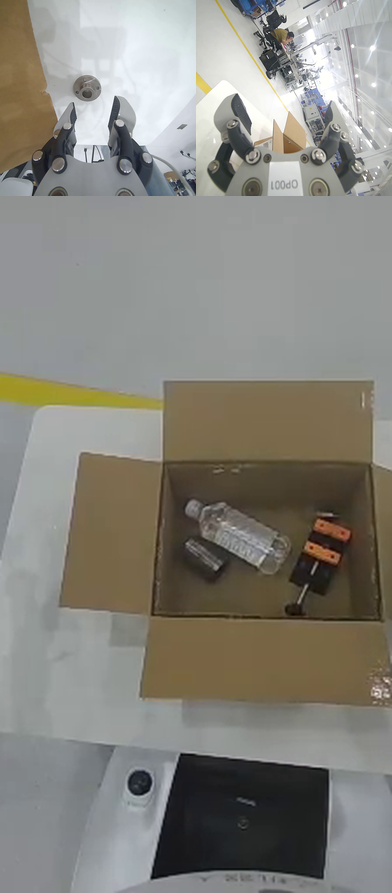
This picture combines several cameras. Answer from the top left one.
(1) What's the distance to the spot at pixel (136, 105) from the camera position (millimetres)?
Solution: Close to 222 mm.
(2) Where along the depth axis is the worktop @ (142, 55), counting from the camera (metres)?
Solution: I'd estimate 0.158 m.
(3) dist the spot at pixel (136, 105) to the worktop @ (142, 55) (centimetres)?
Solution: 11.3 cm
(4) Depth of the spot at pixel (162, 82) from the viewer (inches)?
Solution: 7.5 in, roughly.
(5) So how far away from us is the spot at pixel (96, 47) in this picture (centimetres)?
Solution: The camera is 14.5 cm from the spot at pixel (96, 47).
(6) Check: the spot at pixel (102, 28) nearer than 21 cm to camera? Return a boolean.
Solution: true
